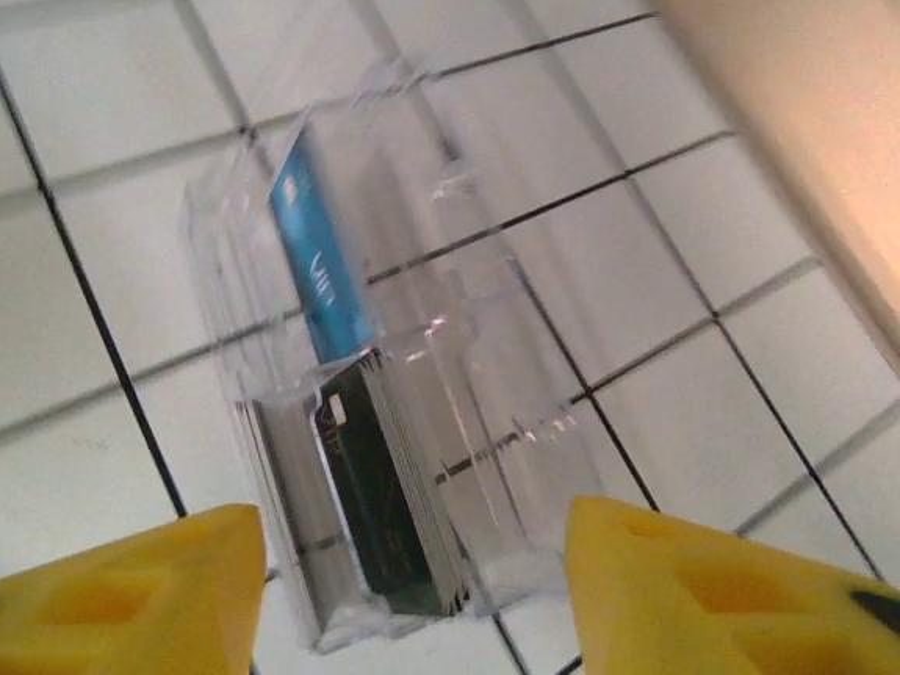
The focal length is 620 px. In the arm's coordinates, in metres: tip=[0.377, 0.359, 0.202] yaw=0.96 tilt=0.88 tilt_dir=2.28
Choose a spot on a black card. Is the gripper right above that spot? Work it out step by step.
Black card: pixel (376, 534)
Spot straight below the gripper: (287, 549)
Error right in the picture ≈ 0.025 m
Error up in the picture ≈ 0.004 m
Picture right, in the arm's axes = (cos(yaw), sin(yaw)) = (cos(0.96), sin(0.96)) = (0.574, 0.819)
Picture up, in the arm's axes = (-sin(yaw), cos(yaw)) = (-0.819, 0.574)
Move = error right × picture right + error up × picture up = 0.025 × (0.574, 0.819) + 0.004 × (-0.819, 0.574) = (0.011, 0.023) m
Goal = tip + move = (0.377, 0.359) + (0.011, 0.023) = (0.388, 0.382) m
Length of the move = √(0.011² + 0.023²) = 0.025 m
Lined up (within 0.02 m)? 0.025 ≥ 0.02, so no
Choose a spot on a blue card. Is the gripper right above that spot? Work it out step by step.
Blue card: pixel (318, 260)
Spot straight below the gripper: (287, 549)
Error right in the picture ≈ 0.001 m
Error up in the picture ≈ 0.107 m
Picture right, in the arm's axes = (cos(yaw), sin(yaw)) = (cos(0.96), sin(0.96)) = (0.574, 0.819)
Picture up, in the arm's axes = (-sin(yaw), cos(yaw)) = (-0.819, 0.574)
Move = error right × picture right + error up × picture up = 0.001 × (0.574, 0.819) + 0.107 × (-0.819, 0.574) = (-0.087, 0.062) m
Goal = tip + move = (0.377, 0.359) + (-0.087, 0.062) = (0.290, 0.421) m
Length of the move = √((-0.087)² + 0.062²) = 0.107 m
Lined up (within 0.02 m)? 0.107 ≥ 0.02, so no
